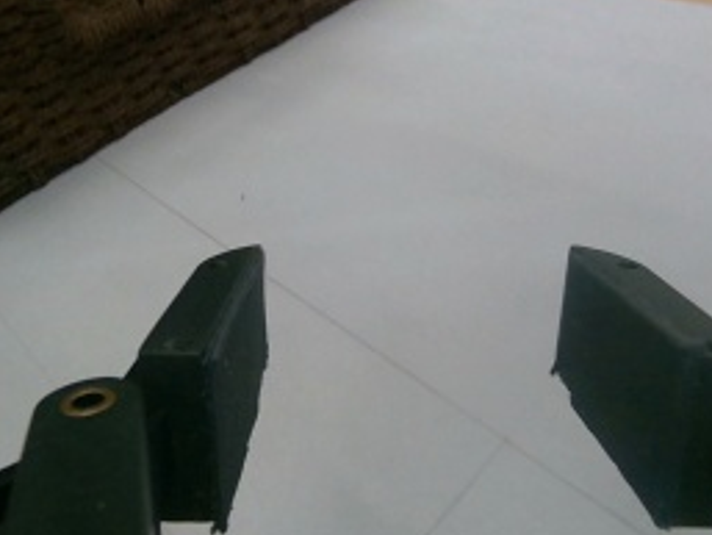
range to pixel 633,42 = 336 mm
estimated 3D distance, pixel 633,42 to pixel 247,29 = 233 mm
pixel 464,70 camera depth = 347 mm
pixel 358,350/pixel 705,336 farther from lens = Pixel 358,350
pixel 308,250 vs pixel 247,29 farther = Pixel 247,29
